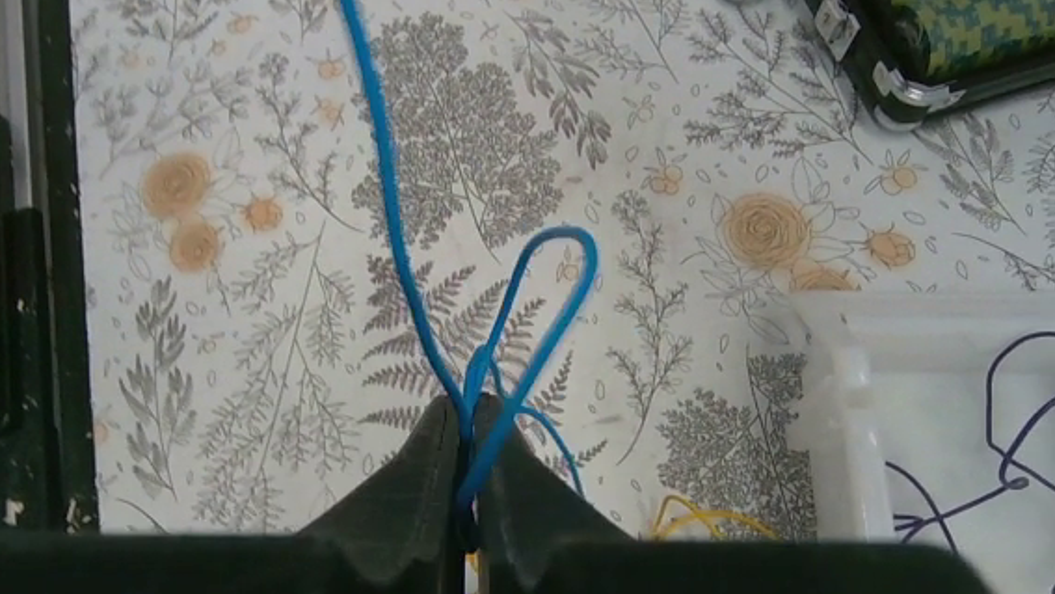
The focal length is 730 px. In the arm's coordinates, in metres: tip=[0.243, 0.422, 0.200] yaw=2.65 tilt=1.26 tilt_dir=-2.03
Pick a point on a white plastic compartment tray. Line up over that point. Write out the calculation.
White plastic compartment tray: at (894, 388)
Where the gripper would land: (518, 519)
Error right in the picture ≈ 0.160 m
Error up in the picture ≈ 0.051 m
Picture right, in the arm's axes = (cos(yaw), sin(yaw)) = (cos(2.65), sin(2.65)) = (-0.882, 0.472)
Picture up, in the arm's axes = (-sin(yaw), cos(yaw)) = (-0.472, -0.882)
Move = error right × picture right + error up × picture up = 0.160 × (-0.882, 0.472) + 0.051 × (-0.472, -0.882) = (-0.165, 0.031) m
Target = tip + move = (0.243, 0.422) + (-0.165, 0.031) = (0.078, 0.453) m
Distance to move = √((-0.165)² + 0.031²) = 0.168 m
Already lined up (within 0.02 m)? 0.168 ≥ 0.02, so no
